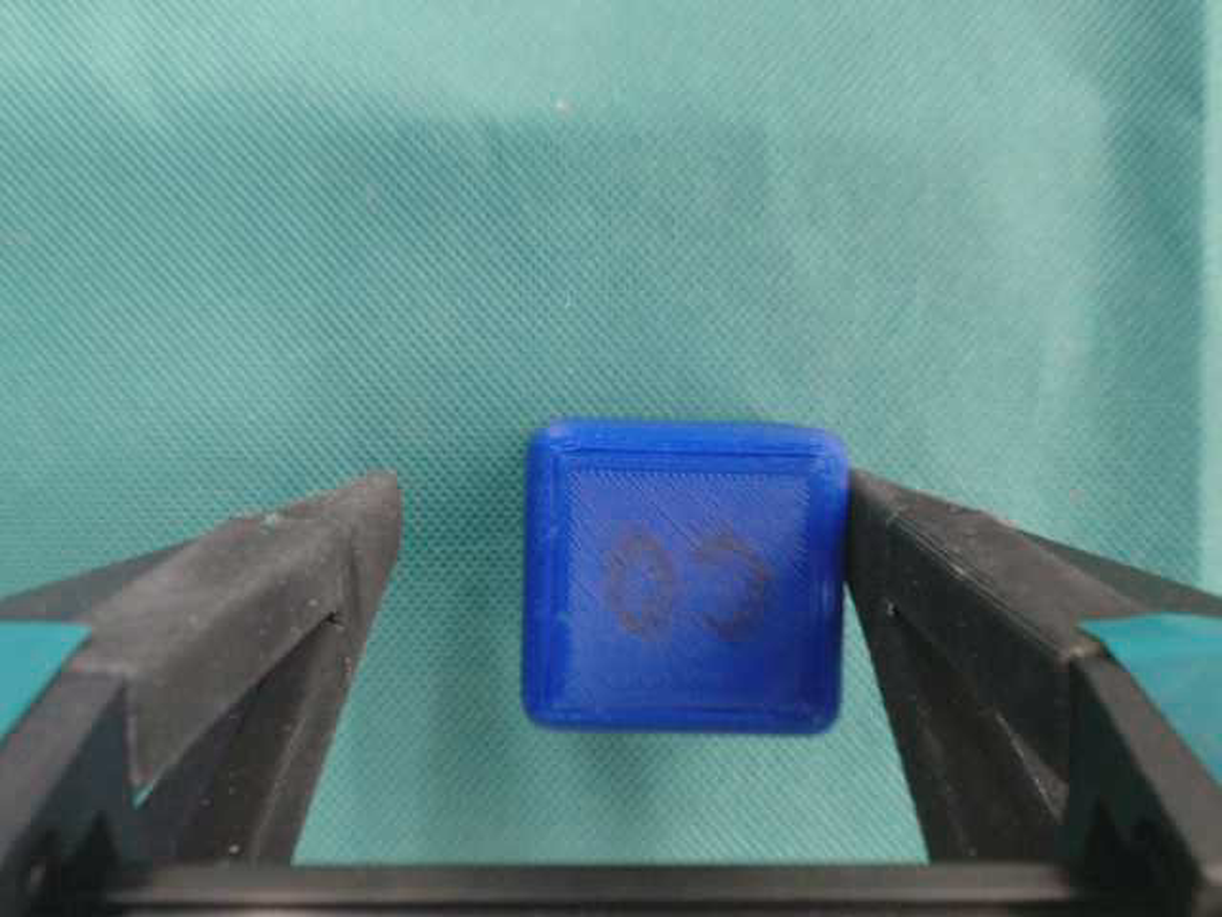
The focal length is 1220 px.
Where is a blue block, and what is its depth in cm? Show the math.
Location: (684, 543)
Opposite edges: (525, 573), (842, 579)
Size in pixels = sqrt((842 - 525)**2 + (579 - 573)**2) = 317 px
True size ~ 3.9 cm
Distance = focal length * true size / size in pixels = 1220 * 3.9 / 317 = 15.0 cm
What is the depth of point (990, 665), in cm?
11.3
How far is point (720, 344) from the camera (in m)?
0.184
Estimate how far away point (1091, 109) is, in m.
0.183
